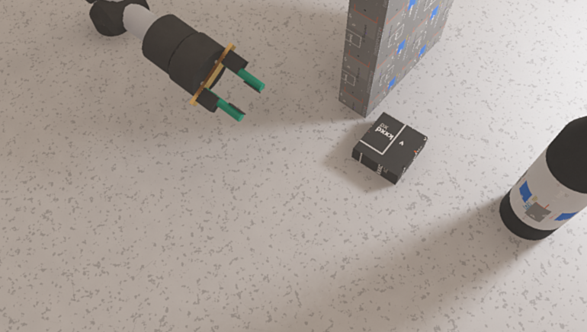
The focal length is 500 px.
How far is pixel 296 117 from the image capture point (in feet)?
2.54

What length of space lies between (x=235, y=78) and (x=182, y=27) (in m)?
0.17

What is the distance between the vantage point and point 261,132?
0.76 meters

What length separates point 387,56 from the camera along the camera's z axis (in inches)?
26.54

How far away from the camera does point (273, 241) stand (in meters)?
0.68

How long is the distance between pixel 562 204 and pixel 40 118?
746 millimetres

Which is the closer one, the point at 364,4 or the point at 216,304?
the point at 364,4

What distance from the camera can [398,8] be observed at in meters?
0.60

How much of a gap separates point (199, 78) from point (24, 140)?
32.4 cm

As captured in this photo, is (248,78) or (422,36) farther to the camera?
(422,36)

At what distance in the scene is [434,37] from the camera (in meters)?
0.81

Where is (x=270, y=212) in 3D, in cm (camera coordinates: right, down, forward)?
(-3.3, 6.6, 70.1)

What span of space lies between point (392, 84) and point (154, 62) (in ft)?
1.18

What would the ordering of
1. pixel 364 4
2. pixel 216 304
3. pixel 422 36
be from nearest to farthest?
pixel 364 4 → pixel 216 304 → pixel 422 36

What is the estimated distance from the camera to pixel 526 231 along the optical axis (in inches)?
25.93

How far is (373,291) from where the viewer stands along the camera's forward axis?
0.65 m

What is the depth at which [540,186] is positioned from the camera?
58.3 centimetres

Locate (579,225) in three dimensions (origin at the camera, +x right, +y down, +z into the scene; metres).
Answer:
(0.388, 0.081, 0.686)

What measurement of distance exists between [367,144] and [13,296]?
52.0cm

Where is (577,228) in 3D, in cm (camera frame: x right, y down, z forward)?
(38.4, 8.4, 68.4)

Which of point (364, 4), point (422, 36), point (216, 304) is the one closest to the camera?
point (364, 4)

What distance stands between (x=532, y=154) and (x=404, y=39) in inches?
10.10
